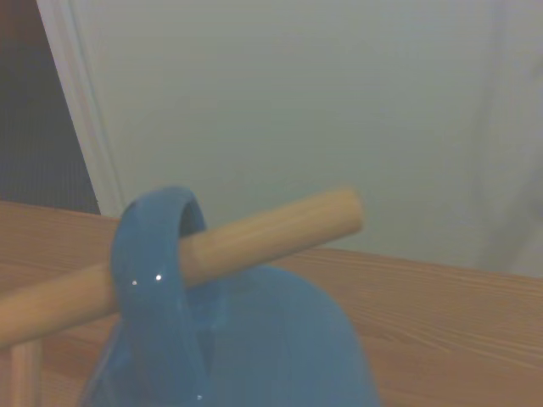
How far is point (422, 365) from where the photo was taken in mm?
320

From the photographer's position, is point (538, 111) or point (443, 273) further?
point (538, 111)

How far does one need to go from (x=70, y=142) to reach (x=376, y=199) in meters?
1.495

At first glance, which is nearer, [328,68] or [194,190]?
[328,68]

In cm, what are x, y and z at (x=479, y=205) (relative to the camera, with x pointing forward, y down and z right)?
(66.9, -0.1, 26.7)

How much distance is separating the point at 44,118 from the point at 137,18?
1.617 metres

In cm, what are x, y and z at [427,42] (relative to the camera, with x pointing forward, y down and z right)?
(56.6, -17.7, 16.9)

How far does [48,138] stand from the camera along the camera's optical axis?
76.17 inches

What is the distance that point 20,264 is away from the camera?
41.5 cm

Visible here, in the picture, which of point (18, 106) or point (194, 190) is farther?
point (18, 106)

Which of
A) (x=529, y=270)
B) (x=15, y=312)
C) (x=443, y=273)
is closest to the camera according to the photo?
(x=15, y=312)

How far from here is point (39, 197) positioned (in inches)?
64.45

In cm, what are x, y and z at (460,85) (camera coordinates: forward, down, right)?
(58.4, -13.5, 21.1)

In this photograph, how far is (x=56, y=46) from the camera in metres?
0.677

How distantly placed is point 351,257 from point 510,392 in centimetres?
14.0

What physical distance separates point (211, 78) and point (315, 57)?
0.136 metres

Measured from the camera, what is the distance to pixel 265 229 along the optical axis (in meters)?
0.090

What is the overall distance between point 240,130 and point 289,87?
9.4cm

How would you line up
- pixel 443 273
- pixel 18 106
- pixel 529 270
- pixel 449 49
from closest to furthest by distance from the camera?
pixel 443 273
pixel 449 49
pixel 529 270
pixel 18 106

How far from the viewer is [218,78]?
65.5cm

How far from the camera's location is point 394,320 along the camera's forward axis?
13.74 inches

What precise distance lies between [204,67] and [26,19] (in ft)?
6.899

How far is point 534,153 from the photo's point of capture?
609 mm
